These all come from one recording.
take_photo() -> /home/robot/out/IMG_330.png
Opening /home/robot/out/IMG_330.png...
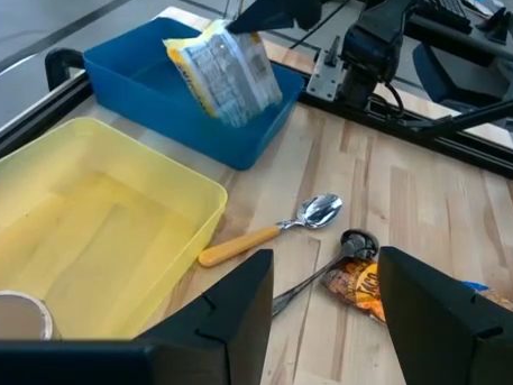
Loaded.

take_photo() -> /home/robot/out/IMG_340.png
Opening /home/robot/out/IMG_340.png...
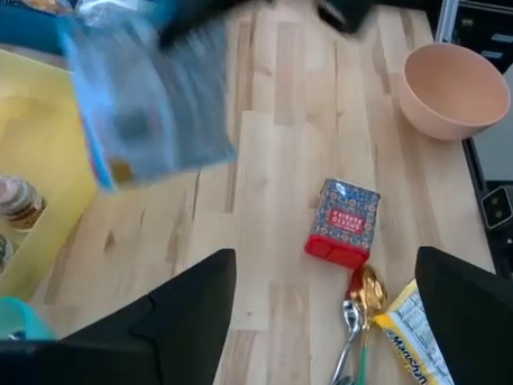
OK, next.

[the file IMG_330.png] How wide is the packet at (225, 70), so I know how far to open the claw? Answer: 10.7 cm
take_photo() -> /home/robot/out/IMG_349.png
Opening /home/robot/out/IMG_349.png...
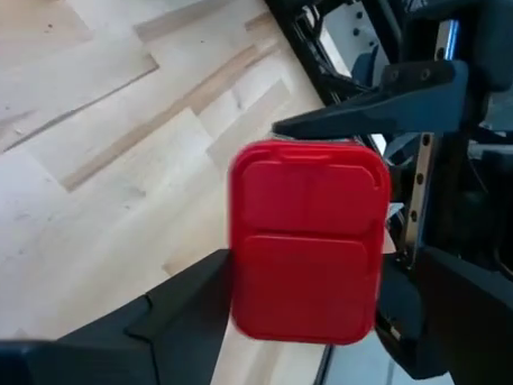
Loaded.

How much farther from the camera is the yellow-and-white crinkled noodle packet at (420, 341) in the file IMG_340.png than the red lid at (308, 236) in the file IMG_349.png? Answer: 24.3 cm
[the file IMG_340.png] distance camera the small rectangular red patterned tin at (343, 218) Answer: 39.2 cm
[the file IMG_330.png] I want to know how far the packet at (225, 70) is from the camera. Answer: 42.6 cm
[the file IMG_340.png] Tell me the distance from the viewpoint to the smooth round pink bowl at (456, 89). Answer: 53.2 cm
